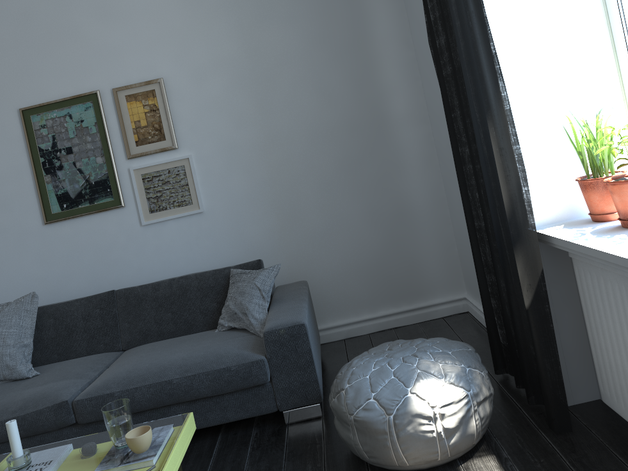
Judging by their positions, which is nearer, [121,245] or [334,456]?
[334,456]

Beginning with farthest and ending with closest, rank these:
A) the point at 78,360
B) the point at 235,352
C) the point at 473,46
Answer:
the point at 78,360 > the point at 235,352 > the point at 473,46

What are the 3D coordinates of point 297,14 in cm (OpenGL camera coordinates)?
(-11, 152, -374)

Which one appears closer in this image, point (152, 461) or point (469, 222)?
point (469, 222)

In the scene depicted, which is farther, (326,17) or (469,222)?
(326,17)

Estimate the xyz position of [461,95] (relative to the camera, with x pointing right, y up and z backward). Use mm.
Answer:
(662, 626, -2462)

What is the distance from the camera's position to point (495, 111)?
2.11 meters

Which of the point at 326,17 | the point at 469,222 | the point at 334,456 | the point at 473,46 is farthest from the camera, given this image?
the point at 326,17

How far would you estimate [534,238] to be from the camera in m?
2.15

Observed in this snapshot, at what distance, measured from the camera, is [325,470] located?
242 centimetres

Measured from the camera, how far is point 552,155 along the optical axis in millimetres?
2339

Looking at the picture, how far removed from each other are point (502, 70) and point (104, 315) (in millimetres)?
2731

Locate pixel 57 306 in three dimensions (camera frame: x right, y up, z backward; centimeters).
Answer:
(-161, -44, -363)

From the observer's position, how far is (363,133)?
385 cm

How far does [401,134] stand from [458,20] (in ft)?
5.29

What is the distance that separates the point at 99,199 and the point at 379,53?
7.17ft

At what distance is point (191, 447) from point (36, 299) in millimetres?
1395

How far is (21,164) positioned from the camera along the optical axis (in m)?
3.87

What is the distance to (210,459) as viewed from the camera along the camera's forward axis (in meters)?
2.74

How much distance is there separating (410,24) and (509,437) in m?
2.64

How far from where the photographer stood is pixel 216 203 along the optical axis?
391 centimetres

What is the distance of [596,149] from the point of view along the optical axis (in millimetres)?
2242

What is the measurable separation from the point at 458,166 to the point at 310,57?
157 centimetres
